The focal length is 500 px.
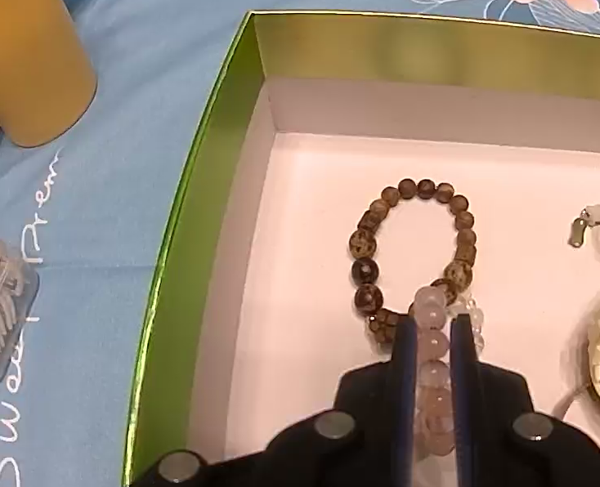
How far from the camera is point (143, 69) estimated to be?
0.907 ft

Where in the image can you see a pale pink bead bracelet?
[427,305]

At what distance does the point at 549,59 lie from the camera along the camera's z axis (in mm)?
167

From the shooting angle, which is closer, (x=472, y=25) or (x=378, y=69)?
(x=472, y=25)

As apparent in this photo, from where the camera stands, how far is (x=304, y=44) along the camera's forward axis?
0.607 feet

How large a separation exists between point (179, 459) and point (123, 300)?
0.142m

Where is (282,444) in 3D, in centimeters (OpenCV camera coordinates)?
(-0.4, 3.3, 8.0)

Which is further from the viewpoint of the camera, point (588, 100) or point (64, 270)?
point (64, 270)

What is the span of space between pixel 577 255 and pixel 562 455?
5.83 inches

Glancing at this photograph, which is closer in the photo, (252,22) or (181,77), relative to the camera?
(252,22)

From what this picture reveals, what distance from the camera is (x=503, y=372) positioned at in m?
0.091

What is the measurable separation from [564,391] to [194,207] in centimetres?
14.6

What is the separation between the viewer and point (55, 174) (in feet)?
0.811

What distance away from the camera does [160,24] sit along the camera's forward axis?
295mm

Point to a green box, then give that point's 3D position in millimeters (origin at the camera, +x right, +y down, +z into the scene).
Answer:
(512, 50), at (78, -74, 168)

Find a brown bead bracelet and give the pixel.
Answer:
[418,245]

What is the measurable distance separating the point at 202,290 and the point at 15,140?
0.187 m

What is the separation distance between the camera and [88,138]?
256mm

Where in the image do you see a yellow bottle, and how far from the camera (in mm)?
(14, 59), 216 mm

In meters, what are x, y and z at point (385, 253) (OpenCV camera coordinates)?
(0.034, 0.004, 0.202)

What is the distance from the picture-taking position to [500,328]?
18.1 cm
